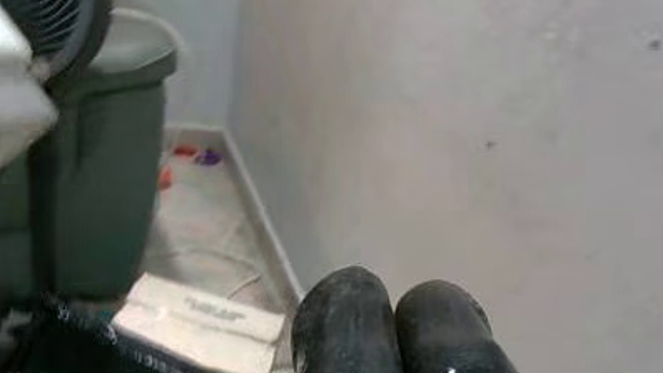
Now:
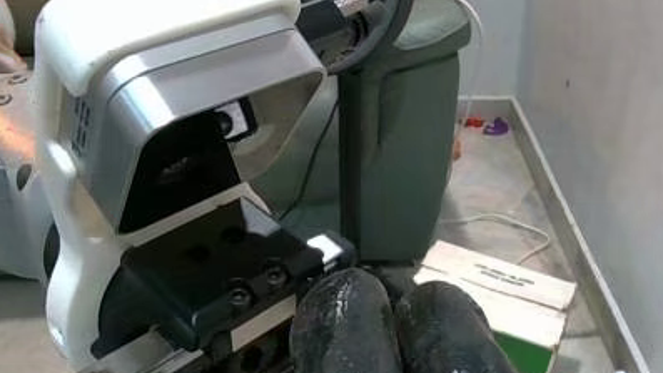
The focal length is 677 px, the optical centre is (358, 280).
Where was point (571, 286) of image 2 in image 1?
[281, 319]
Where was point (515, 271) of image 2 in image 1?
[226, 305]
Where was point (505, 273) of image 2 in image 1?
[216, 307]
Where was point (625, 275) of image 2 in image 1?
hidden
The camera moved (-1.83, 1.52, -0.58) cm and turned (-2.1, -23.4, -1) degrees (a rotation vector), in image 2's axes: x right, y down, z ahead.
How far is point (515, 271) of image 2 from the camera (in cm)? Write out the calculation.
Same point in image 1: (226, 305)
Lens distortion: small
With the camera's turn undone = (226, 305) rotated by (2.1, 23.4, 1) degrees = (506, 280)
Shift in x = 506 - 515 = -9 px, too small to triangulate
Estimated depth ≈ 118.9 cm
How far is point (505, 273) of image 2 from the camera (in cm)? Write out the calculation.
Same point in image 1: (216, 307)
Lens distortion: small
With the camera's turn undone = (216, 307) rotated by (2.1, 23.4, 1) degrees = (496, 282)
Shift in x = 496 - 505 = -9 px, too small to triangulate
Estimated depth ≈ 118.2 cm
